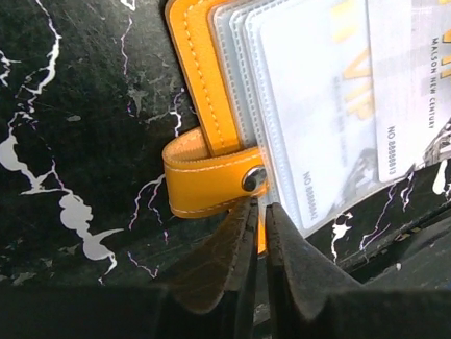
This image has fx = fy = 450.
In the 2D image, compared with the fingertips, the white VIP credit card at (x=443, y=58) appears higher.
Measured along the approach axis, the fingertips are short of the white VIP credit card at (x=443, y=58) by 4cm.
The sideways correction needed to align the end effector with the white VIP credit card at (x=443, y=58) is 6cm right.
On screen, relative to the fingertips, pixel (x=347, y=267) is lower.
